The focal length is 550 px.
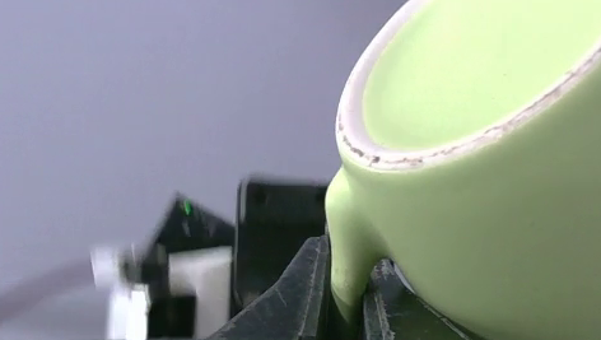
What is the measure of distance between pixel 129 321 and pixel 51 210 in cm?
50.0

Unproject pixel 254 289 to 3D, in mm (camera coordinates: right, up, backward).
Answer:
(-24, -63, -291)

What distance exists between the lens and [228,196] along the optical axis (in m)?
0.716

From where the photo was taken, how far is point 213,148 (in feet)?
2.301

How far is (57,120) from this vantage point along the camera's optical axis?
0.692 m

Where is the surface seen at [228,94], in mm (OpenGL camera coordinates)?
(-86, 91, -685)

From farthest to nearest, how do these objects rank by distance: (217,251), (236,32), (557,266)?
(236,32)
(217,251)
(557,266)

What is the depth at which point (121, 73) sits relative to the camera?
0.679 m

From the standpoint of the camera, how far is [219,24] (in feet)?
2.181

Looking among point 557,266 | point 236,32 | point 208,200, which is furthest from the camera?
point 208,200

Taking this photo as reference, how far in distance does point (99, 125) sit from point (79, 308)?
24.9 centimetres

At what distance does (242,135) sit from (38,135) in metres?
0.244

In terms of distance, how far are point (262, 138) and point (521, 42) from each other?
62.9cm

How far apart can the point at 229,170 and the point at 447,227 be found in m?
0.644

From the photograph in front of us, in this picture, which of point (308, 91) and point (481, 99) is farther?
point (308, 91)

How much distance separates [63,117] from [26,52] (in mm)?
83

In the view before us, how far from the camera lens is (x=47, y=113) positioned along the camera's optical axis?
690 millimetres

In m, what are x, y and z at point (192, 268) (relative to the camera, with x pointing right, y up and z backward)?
(-0.059, -0.054, -0.312)

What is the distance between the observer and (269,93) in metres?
0.684

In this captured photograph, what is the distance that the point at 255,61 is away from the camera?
67.5 centimetres

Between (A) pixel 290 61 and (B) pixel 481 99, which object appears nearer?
(B) pixel 481 99

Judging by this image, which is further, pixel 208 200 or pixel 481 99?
pixel 208 200

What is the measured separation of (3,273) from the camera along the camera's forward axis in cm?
73.7
